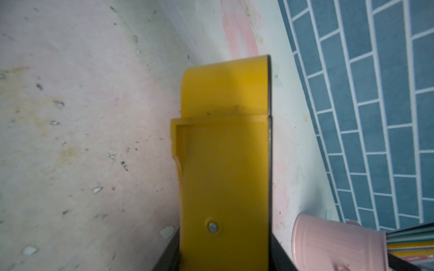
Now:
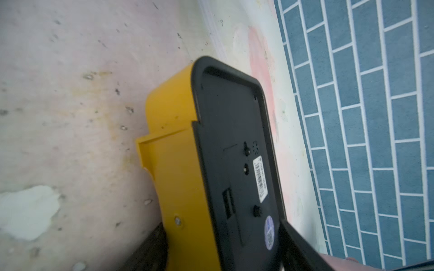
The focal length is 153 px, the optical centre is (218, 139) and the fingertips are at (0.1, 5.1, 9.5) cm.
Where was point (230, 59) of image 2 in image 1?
[192, 25]
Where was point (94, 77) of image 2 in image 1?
[6, 76]
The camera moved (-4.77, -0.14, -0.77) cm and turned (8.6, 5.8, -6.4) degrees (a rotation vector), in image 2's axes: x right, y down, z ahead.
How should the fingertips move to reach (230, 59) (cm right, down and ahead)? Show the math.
Match in image 1: (192, 25)
Lens distortion: small
With the camera's turn undone = (192, 25) rotated by (-8.6, -5.8, 6.4) degrees = (190, 53)
Shift in x = 190 - 230 = -40 px
Pixels from centre = 190 - 218 = -28 px
Depth = (focal length · move right - pixels from centre · move ahead) / shift = (153 · (-4.77) - (-28) · (-0.77)) / (-40) = (-729.81 - 21.56) / (-40) = -751.37 / (-40) = 18.8 cm
Right of the camera ≈ 1.5 cm
Down from the camera ≈ -9.3 cm
Offset = (right, down, depth) - fingertips = (1.5, -9.3, 18.8) - (0.1, 5.1, 9.5) = (1.4, -14.4, 9.3) cm
If I closed now, would that point be between the fingertips? no
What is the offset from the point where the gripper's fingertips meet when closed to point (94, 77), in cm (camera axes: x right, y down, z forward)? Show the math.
Match in image 1: (6, 76)
Lens distortion: small
With the camera's turn undone = (6, 76) rotated by (-8.6, -5.8, 6.4) degrees = (-21, 68)
Shift in x = -21 - 94 = -115 px
Pixels from centre = -21 - 218 = -239 px
Depth = (focal length · move right - pixels from centre · move ahead) / shift = (153 · (-4.77) - (-239) · (-0.77)) / (-115) = (-729.81 - 184.03) / (-115) = -913.84 / (-115) = 7.9 cm
Right of the camera ≈ -6.5 cm
Down from the camera ≈ -3.0 cm
Offset = (right, down, depth) - fingertips = (-6.5, -3.0, 7.9) - (0.1, 5.1, 9.5) = (-6.6, -8.1, -1.6) cm
If I closed now, would that point be between the fingertips? no
